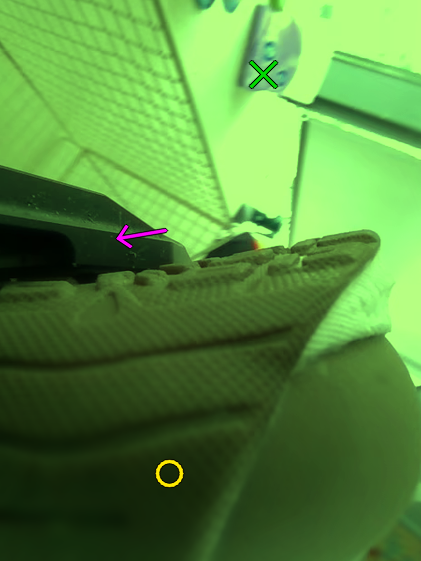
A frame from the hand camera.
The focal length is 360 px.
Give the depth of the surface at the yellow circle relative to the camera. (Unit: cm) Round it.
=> 5
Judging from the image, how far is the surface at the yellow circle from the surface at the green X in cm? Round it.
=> 63
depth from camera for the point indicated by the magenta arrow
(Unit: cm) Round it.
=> 7
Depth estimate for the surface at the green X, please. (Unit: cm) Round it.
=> 56
